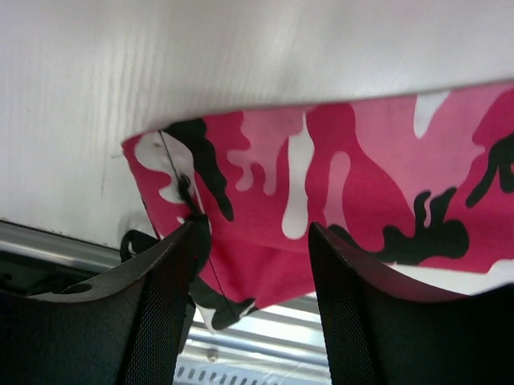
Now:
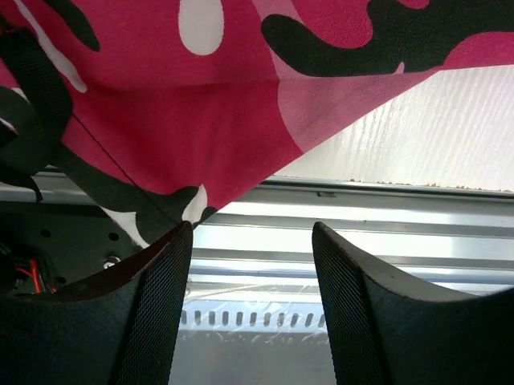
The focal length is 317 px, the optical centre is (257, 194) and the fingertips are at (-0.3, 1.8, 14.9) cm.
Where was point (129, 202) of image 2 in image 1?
[215, 303]
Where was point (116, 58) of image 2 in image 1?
[239, 227]
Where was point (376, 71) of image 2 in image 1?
[383, 261]
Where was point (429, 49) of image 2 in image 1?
[413, 258]
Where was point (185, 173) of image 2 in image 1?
[251, 290]
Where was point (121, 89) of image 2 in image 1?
[234, 241]
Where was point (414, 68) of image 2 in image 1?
[403, 264]
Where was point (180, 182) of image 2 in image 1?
[247, 295]
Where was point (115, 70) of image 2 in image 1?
[235, 232]
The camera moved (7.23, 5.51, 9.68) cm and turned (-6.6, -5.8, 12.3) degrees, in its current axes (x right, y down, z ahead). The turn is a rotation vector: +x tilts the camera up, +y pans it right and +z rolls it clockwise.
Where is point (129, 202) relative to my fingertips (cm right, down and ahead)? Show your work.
Same point in image 1: (215, 303)
Lens distortion: small
With the camera's turn undone = (215, 303) rotated by (6.6, 5.8, -12.3) degrees = (267, 266)
Shift in x = 267 − 129 = 138 px
Pixels from centre = 267 − 257 = 10 px
Depth = (focal length × move right − pixels from centre × move ahead) ÷ shift = (317 × 7.23 − 10 × 9.68) ÷ 138 = (2291.91 − 96.8) ÷ 138 = 2195.11 ÷ 138 = 15.9 cm
Right of the camera = (x − centre x) × depth ÷ focal length = (129 − 257) × 15.9 ÷ 317 = -6.4 cm
Down from the camera = (y − centre y) × depth ÷ focal length = (202 − 194) × 15.9 ÷ 317 = 0.4 cm
Offset = (right, down, depth) − fingertips = (-6.4, 0.4, 15.9) − (-0.3, 1.8, 14.9) = (-6.1, -1.4, 1.0) cm
If I closed now, would that point be between the fingertips? no
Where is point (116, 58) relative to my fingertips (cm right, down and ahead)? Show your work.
Same point in image 1: (239, 227)
Lens distortion: small
With the camera's turn undone = (239, 227) rotated by (6.6, 5.8, -12.3) degrees = (274, 190)
Shift in x = 274 − 116 = 158 px
Pixels from centre = 274 − 257 = 17 px
Depth = (focal length × move right − pixels from centre × move ahead) ÷ shift = (317 × 7.23 − 17 × 9.68) ÷ 158 = (2291.91 − 164.56) ÷ 158 = 2127.35 ÷ 158 = 13.5 cm
Right of the camera = (x − centre x) × depth ÷ focal length = (116 − 257) × 13.5 ÷ 317 = -6.0 cm
Down from the camera = (y − centre y) × depth ÷ focal length = (58 − 194) × 13.5 ÷ 317 = -5.8 cm
Offset = (right, down, depth) − fingertips = (-6.0, -5.8, 13.5) − (-0.3, 1.8, 14.9) = (-5.7, -7.6, -1.4) cm
If I closed now, would that point be between the fingertips? no
